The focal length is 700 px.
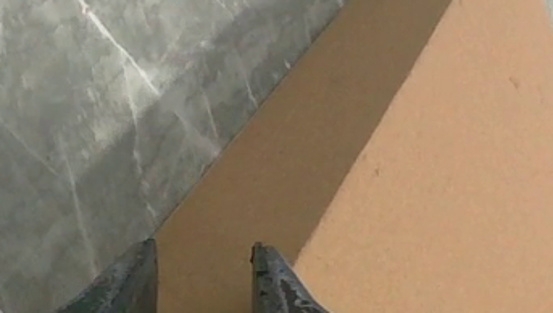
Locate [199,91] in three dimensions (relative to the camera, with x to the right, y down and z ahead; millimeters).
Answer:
(-26, -21, 229)

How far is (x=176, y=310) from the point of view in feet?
0.535

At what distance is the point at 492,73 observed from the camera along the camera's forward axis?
0.845ft

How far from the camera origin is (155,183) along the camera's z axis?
0.208 meters

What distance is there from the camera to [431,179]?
0.209m

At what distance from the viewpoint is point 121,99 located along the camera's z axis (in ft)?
0.668

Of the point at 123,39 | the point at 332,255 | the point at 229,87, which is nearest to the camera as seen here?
the point at 332,255

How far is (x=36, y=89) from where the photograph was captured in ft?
0.595

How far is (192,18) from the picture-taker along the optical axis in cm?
23.3

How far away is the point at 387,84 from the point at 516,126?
0.080 m

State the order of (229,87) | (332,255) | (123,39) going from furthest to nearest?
1. (229,87)
2. (123,39)
3. (332,255)

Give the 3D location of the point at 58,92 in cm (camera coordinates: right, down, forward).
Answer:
(-6.0, -1.7, 18.7)

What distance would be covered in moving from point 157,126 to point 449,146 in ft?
0.298

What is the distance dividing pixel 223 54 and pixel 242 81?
1.2cm

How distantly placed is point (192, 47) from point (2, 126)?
0.252ft

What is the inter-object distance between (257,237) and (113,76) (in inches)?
2.69

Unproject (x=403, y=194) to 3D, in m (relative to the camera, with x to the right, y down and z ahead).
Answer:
(0.035, 0.011, 0.196)

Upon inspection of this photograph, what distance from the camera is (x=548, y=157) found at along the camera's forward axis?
28.8 centimetres

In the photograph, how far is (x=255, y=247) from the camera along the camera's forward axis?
0.140m

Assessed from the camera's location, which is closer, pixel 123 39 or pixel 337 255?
pixel 337 255

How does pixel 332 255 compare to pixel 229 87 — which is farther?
pixel 229 87
